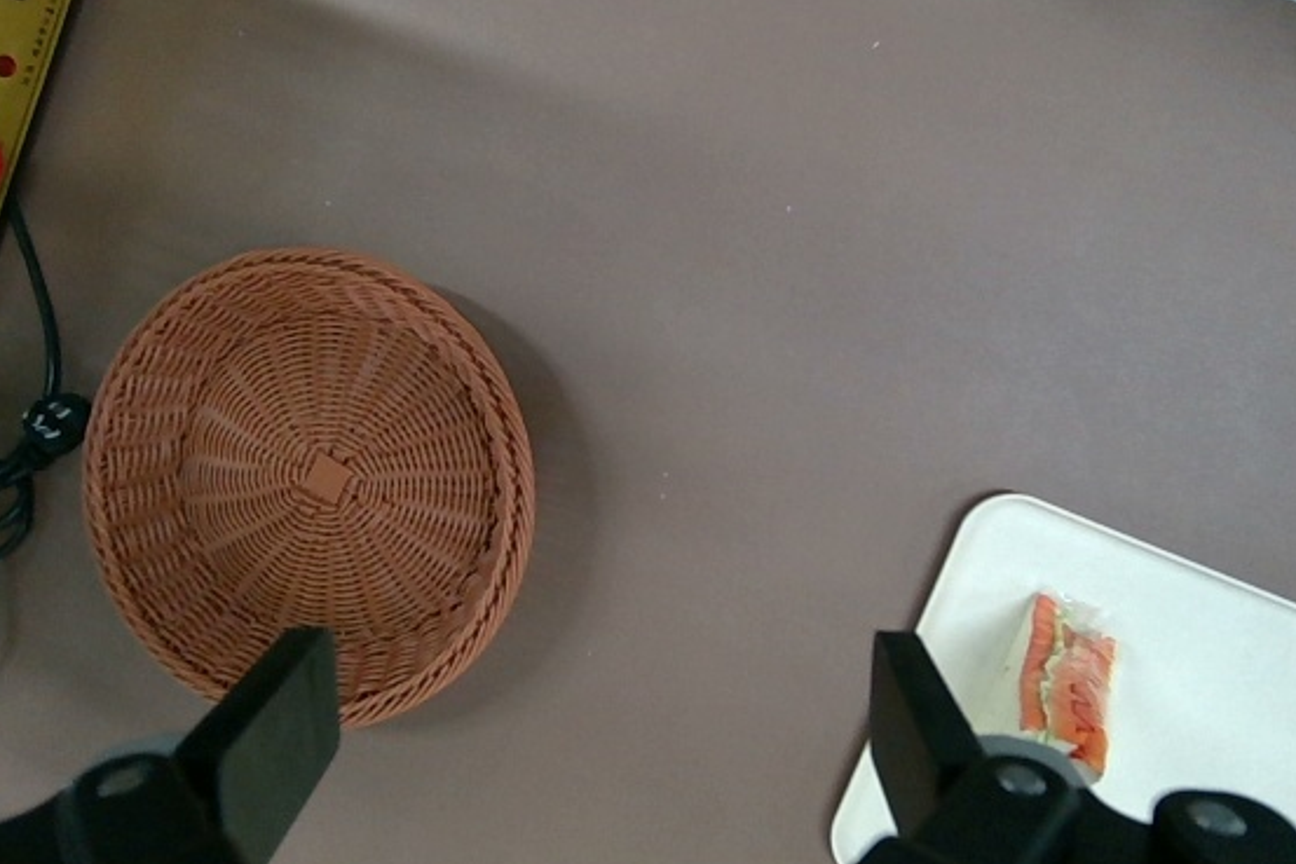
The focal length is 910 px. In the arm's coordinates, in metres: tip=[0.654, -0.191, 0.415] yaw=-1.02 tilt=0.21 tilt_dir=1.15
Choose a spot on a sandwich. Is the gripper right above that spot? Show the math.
Sandwich: pixel (1072, 666)
Where the gripper would land: (735, 437)
Error right in the picture ≈ 0.189 m
Error up in the picture ≈ -0.124 m
Picture right, in the arm's axes = (cos(yaw), sin(yaw)) = (cos(-1.02), sin(-1.02)) = (0.523, -0.852)
Picture up, in the arm's axes = (-sin(yaw), cos(yaw)) = (0.852, 0.523)
Move = error right × picture right + error up × picture up = 0.189 × (0.523, -0.852) + (-0.124) × (0.852, 0.523) = (-0.007, -0.226) m
New position = tip + move = (0.654, -0.191) + (-0.007, -0.226) = (0.647, -0.417) m
Distance to move = √((-0.007)² + (-0.226)²) = 0.226 m
Lined up (within 0.02 m)? 0.226 ≥ 0.02, so no
